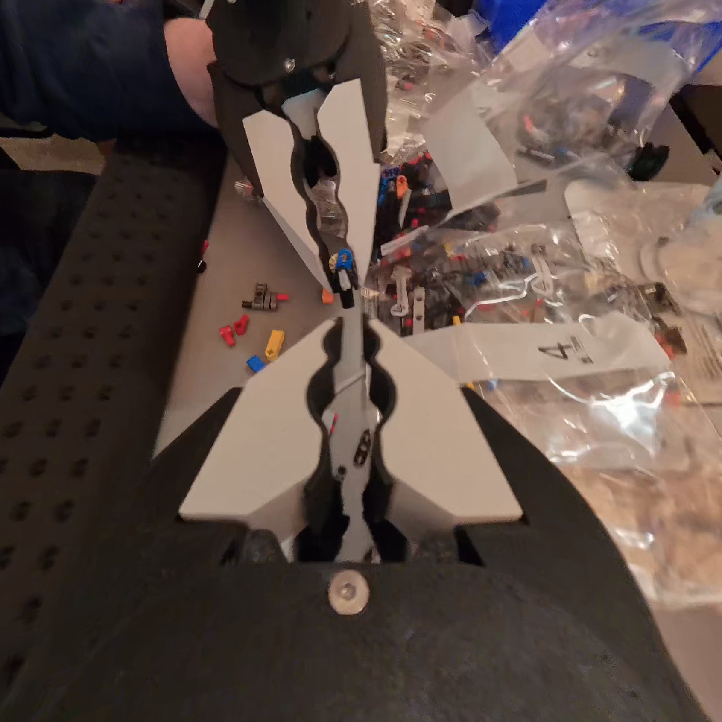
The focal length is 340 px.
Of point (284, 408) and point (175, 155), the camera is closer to point (284, 408).
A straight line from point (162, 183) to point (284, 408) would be 29.6 cm long.
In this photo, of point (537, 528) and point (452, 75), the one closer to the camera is point (537, 528).
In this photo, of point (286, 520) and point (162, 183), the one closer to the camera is point (286, 520).
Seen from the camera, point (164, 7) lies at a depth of 26.0 cm.
